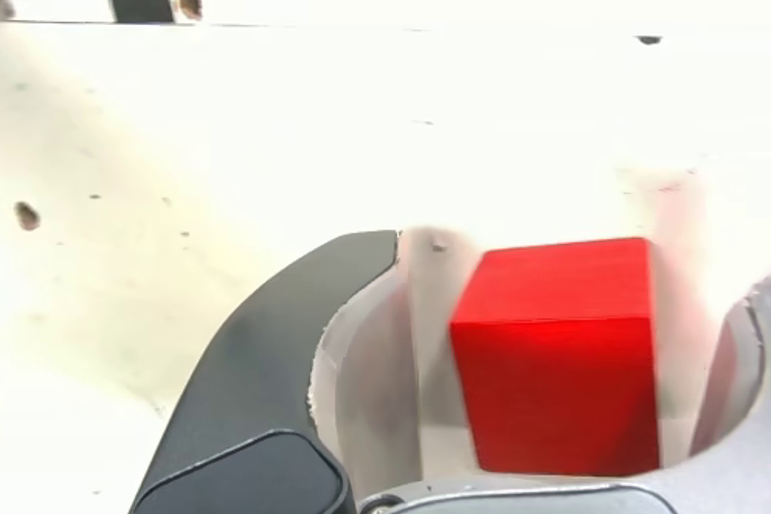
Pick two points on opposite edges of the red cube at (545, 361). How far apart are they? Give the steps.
True size ≈ 3.8 cm
Edges: (458, 366), (653, 355)
Size in the image = sqrt((653 - 458)^2 + (366 - 355)^2) = 195 px
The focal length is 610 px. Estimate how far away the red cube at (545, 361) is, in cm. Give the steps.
Distance = focal length * true size / size in the image = 610 * 3.8 / 195 = 11.9 cm
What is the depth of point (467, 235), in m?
0.159
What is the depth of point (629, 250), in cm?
13.8
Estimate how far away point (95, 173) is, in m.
0.189
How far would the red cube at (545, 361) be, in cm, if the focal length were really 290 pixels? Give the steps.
Distance = focal length * true size / size in the image = 290 * 3.8 / 195 = 5.7 cm
